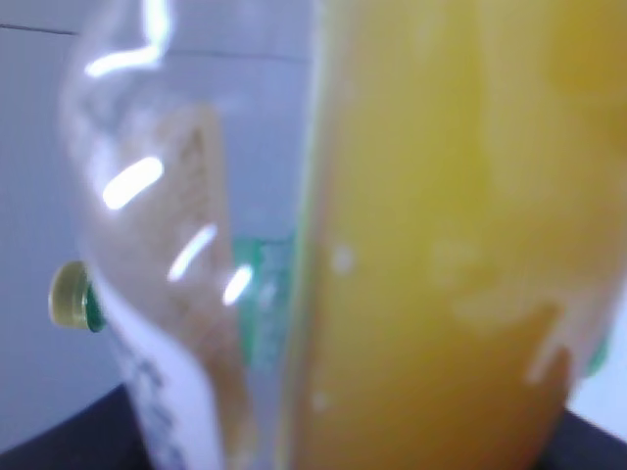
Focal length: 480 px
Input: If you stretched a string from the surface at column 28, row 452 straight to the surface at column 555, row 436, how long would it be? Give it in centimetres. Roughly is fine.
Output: About 7 centimetres apart.
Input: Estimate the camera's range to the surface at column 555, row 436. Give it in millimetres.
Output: Depth: 69 millimetres.
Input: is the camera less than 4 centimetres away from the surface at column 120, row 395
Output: no
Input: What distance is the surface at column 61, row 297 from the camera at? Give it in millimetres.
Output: I'd estimate 205 millimetres.
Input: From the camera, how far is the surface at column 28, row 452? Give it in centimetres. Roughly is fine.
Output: Roughly 6 centimetres.
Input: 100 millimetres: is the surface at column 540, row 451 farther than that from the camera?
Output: no
